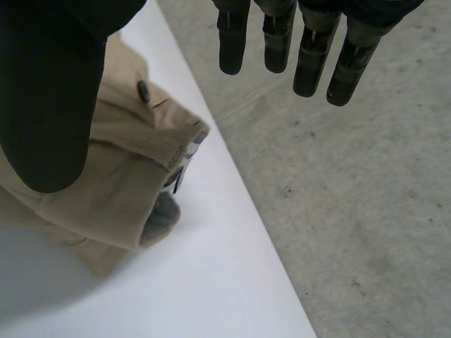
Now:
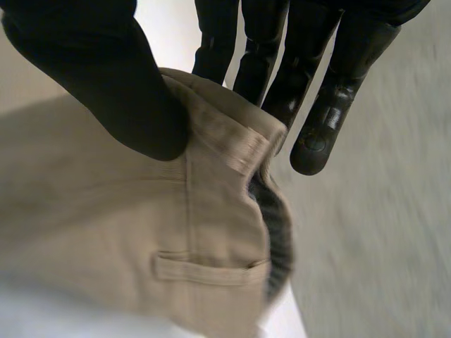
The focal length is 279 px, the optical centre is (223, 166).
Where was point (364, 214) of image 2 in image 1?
[388, 223]
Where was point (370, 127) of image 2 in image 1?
[376, 121]
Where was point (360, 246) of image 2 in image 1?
[390, 264]
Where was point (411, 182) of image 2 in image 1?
[438, 177]
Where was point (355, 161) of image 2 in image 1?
[366, 162]
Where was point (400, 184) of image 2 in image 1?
[424, 180]
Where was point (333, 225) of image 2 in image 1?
[353, 242]
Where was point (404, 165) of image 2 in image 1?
[425, 158]
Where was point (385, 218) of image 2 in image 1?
[415, 224]
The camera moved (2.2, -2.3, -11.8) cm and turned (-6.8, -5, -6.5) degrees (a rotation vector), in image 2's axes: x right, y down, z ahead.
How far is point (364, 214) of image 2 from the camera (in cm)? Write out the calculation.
Same point in image 1: (388, 223)
Lens distortion: small
Corrected for the turn = (388, 223) rotated by (6.8, 5, 6.5) degrees = (413, 212)
Disparity in x = 413 - 364 = 49 px
Pixels from centre = 413 - 223 = 190 px
Depth = (focal length · move right - pixels from centre · move ahead) / disparity = (279 · 2.2 - 190 · (-11.8)) / 49 = (613.8 - (-2242)) / 49 = 2855.8 / 49 = 58.3 cm
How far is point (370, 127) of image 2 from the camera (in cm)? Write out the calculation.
Same point in image 1: (376, 121)
Lens distortion: small
Corrected for the turn = (376, 121) rotated by (6.8, 5, 6.5) degrees = (420, 103)
Disparity in x = 420 - 370 = 50 px
Pixels from centre = 420 - 223 = 197 px
Depth = (focal length · move right - pixels from centre · move ahead) / disparity = (279 · 2.2 - 197 · (-11.8)) / 50 = (613.8 - (-2324.6)) / 50 = 2938.4 / 50 = 58.8 cm
